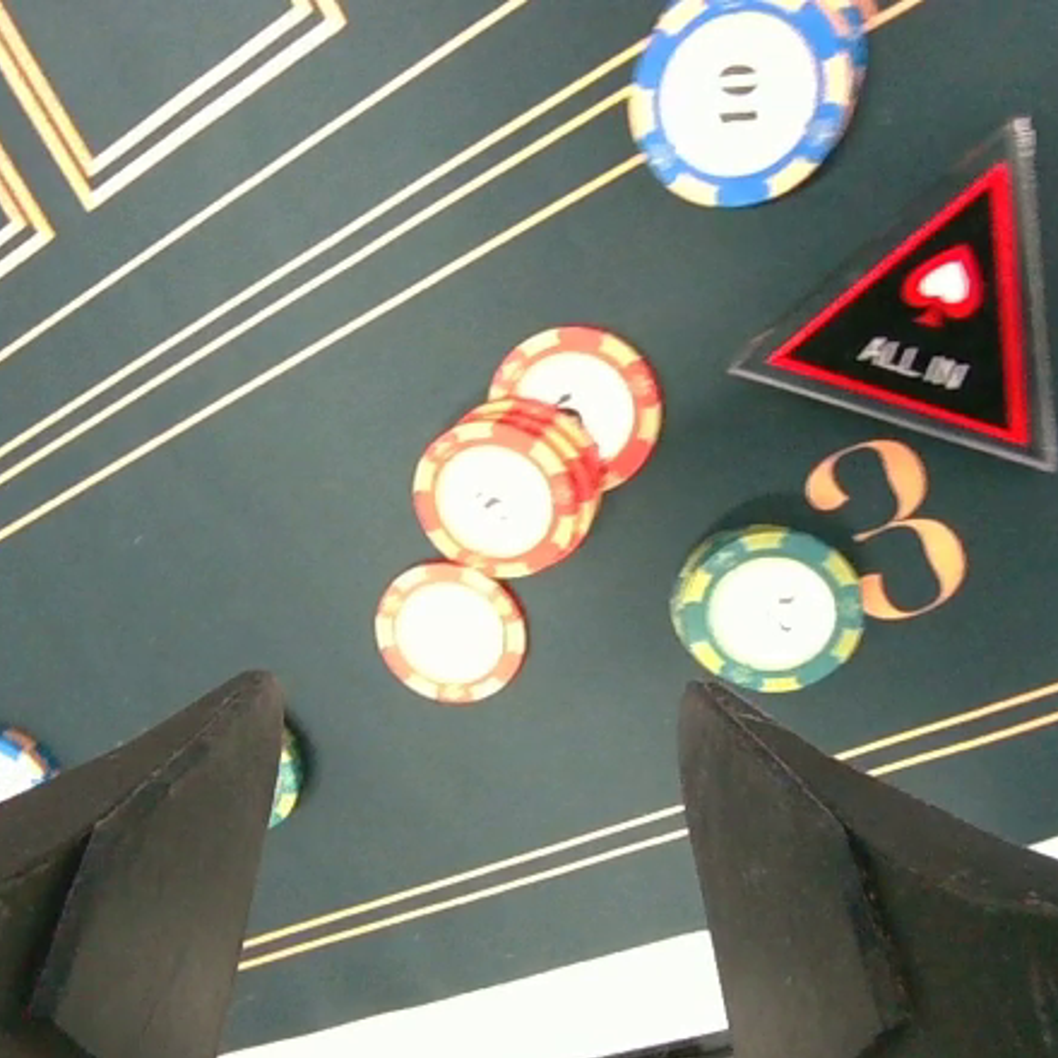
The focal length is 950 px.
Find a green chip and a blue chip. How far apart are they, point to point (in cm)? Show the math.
Green chip: pixel (768, 602), depth: about 21.5 cm
Blue chip: pixel (746, 97), depth: about 17.8 cm
Offset across the image: about 9.8 cm
Depth offset = 21.5 - 17.8 = 3.7 cm
Straight-line distance = sqrt(offset across the image^2 + depth offset^2) = sqrt(9.8^2 + 3.7^2) = 10.5 cm
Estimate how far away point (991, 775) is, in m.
0.232
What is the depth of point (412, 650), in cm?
25.2
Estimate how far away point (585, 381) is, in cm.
21.6
